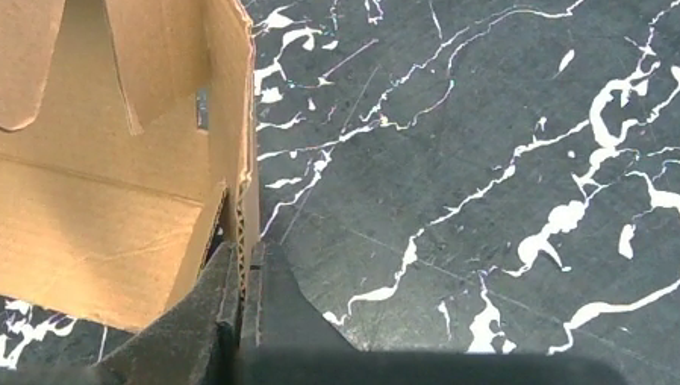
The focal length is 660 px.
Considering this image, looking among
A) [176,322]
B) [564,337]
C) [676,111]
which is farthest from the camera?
[676,111]

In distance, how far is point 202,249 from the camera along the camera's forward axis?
0.208 meters

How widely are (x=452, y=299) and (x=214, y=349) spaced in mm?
139

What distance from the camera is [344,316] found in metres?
0.210

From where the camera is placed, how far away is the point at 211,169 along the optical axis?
8.06 inches

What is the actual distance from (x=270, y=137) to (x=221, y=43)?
7.3 centimetres

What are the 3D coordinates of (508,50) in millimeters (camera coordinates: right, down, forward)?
(61, -52, 246)

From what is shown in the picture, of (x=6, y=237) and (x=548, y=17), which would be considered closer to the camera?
(x=6, y=237)

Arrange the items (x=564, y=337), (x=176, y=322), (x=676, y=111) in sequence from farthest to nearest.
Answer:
(x=676, y=111)
(x=564, y=337)
(x=176, y=322)

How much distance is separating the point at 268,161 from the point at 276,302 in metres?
0.133

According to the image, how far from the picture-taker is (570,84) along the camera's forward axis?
24.0 cm

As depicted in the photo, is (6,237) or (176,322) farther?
(6,237)

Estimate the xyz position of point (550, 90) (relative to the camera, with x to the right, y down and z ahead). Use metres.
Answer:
(0.074, -0.036, 0.239)

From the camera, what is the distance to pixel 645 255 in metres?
0.215

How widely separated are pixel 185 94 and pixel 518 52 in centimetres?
12.9

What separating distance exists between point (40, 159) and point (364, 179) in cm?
11.6

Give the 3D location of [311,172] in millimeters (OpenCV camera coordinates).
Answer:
(-11, -7, 230)

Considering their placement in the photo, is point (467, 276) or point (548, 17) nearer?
point (467, 276)

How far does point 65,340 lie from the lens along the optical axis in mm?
209

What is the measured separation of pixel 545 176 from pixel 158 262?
13.4 centimetres

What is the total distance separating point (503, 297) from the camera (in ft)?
0.691

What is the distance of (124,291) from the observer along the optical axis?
21.6cm

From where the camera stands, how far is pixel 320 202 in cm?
22.5
